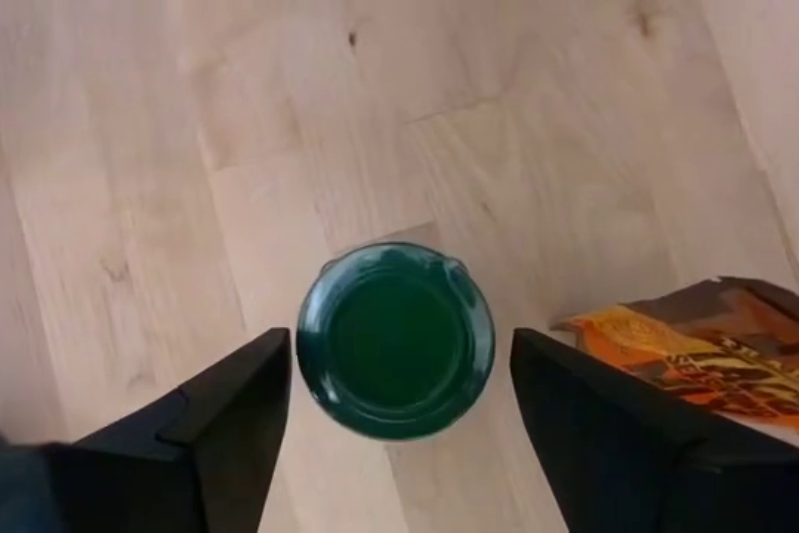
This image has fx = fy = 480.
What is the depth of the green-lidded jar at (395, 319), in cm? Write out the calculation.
Actual size ≈ 4.1 cm
Edges: (395, 243), (395, 438)
Size in the image = 438 - 243 = 195 px
Depth = focal length * actual size / size in the image = 480 * 4.1 / 195 = 10.1 cm
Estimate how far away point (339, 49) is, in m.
0.216
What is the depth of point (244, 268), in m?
0.214
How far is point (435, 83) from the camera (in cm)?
21.2
